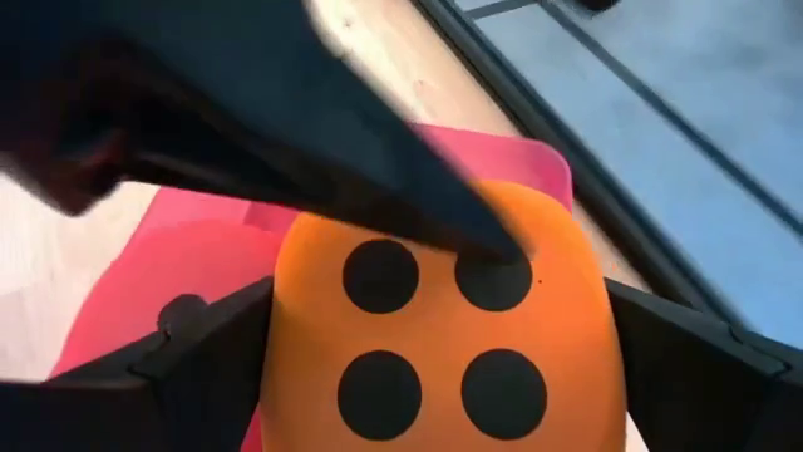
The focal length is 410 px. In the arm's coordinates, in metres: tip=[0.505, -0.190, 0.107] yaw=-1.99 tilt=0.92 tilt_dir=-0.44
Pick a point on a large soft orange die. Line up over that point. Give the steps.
Large soft orange die: at (444, 352)
Where the gripper would land: (439, 296)
Gap right in the image ≈ 0.000 m
Gap up in the image ≈ -0.019 m
Image right, in the arm's axes = (cos(yaw), sin(yaw)) = (cos(-1.99), sin(-1.99)) = (-0.407, -0.913)
Image up, in the arm's axes = (-sin(yaw), cos(yaw)) = (0.913, -0.407)
Move = gap right * image right + gap up * image up = 0.000 * (-0.407, -0.913) + (-0.019) * (0.913, -0.407) = (-0.017, 0.008) m
New position = tip + move = (0.505, -0.190) + (-0.017, 0.008) = (0.488, -0.182) m
Length of the move = sqrt((-0.017)^2 + 0.008^2) = 0.019 m
Already lined up (within 0.02 m)? 0.019 < 0.02, so yes
